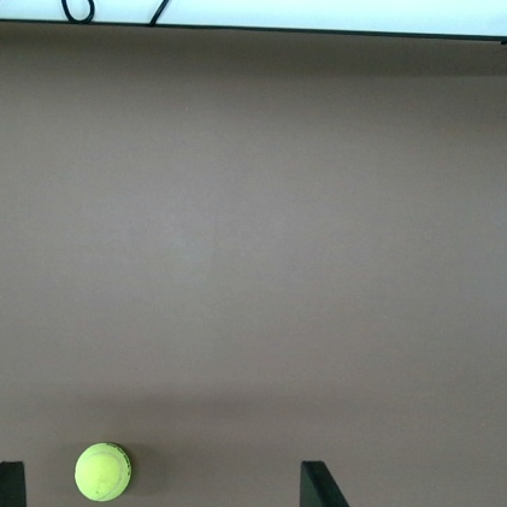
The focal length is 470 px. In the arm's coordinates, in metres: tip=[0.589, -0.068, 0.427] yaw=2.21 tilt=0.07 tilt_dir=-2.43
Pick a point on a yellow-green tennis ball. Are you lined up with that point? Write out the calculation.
Yellow-green tennis ball: pixel (102, 469)
Where the gripper would land: (188, 335)
Offset right in the picture ≈ -0.104 m
Offset up in the picture ≈ -0.150 m
Picture right, in the arm's axes = (cos(yaw), sin(yaw)) = (cos(2.21), sin(2.21)) = (-0.597, 0.803)
Picture up, in the arm's axes = (-sin(yaw), cos(yaw)) = (-0.803, -0.597)
Move = offset right × picture right + offset up × picture up = -0.104 × (-0.597, 0.803) + (-0.150) × (-0.803, -0.597) = (0.183, 0.006) m
Target = tip + move = (0.589, -0.068) + (0.183, 0.006) = (0.772, -0.062) m
Distance to move = √(0.183² + 0.006²) = 0.183 m
Lined up (within 0.02 m)? 0.183 ≥ 0.02, so no
